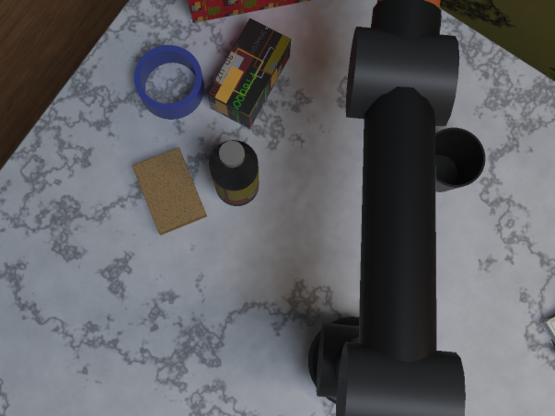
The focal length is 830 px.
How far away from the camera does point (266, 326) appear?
1134 millimetres

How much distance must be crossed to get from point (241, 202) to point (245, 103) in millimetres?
137

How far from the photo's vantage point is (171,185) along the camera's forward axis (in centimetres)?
114.0

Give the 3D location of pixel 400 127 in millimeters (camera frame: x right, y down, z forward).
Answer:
(116, -76, 773)

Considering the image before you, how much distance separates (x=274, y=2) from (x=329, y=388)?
0.554 meters

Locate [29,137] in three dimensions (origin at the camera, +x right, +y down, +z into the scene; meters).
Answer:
(-0.351, -0.100, 1.173)

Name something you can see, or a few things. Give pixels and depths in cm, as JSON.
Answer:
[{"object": "bottle", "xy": [235, 172], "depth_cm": 100.1}, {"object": "box", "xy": [249, 73], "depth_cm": 111.7}, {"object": "cup", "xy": [457, 158], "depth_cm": 115.6}]

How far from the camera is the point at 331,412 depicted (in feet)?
3.664

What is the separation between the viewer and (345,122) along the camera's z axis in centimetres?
118.4

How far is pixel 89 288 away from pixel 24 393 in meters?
0.163

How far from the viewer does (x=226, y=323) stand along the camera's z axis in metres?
1.134

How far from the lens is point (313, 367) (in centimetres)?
109.2

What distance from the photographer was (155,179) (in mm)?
1141

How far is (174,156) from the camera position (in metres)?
1.147
